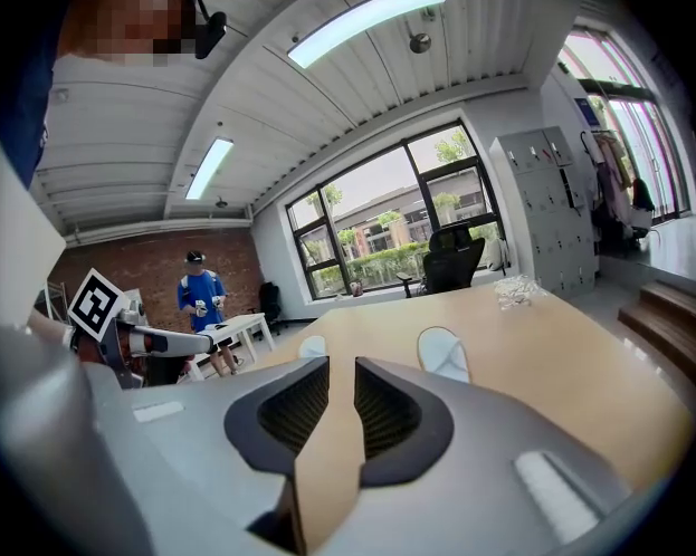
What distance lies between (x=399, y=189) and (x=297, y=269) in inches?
91.47

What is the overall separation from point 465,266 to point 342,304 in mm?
2091

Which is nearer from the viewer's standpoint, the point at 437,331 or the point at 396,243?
the point at 437,331

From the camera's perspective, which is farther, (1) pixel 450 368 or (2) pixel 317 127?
(2) pixel 317 127

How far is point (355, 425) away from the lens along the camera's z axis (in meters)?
0.221

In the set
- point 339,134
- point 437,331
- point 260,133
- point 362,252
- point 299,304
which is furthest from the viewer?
point 299,304

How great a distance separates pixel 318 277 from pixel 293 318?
3.648ft

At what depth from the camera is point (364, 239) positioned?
2.771 metres

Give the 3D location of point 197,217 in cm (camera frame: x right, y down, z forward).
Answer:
(-290.8, -116.5, 247.8)

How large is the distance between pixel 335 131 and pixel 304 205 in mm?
1524

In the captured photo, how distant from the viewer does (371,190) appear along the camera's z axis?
2.498 m

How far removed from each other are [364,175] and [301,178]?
1077 millimetres

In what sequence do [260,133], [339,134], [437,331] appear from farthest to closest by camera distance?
[339,134], [260,133], [437,331]

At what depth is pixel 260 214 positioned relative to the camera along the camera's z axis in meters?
3.292

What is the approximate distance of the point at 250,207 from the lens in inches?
125.63

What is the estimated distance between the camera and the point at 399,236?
2501 mm

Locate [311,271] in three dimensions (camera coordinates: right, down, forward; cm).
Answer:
(-74.6, -12.4, 334.9)

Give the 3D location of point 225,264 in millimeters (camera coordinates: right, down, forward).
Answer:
(-2480, -274, 2945)

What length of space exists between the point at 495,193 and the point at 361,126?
78.42 inches

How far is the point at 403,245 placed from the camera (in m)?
2.506

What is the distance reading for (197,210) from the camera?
240.9 centimetres

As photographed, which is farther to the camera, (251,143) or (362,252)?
(362,252)

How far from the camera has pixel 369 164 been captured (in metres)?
2.389
